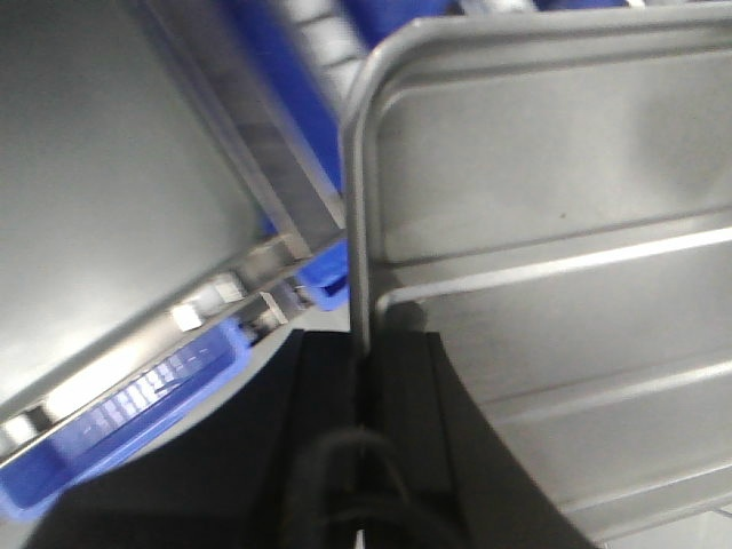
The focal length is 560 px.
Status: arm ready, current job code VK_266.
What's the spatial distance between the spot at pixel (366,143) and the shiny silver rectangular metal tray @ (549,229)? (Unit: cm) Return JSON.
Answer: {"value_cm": 5.7}
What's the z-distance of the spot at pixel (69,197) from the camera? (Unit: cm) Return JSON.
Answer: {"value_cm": 32.5}
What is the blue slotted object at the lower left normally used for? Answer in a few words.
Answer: Holding or storing small items
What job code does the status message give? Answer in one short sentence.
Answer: The current job code is VK_266.
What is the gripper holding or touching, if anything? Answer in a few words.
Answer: The rim of a grey tray
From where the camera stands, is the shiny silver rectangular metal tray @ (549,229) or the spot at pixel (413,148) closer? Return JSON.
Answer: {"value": "spot at pixel (413,148)"}
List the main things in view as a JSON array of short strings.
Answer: ["silver-grey trays", "blue plastic containers", "black gripper"]
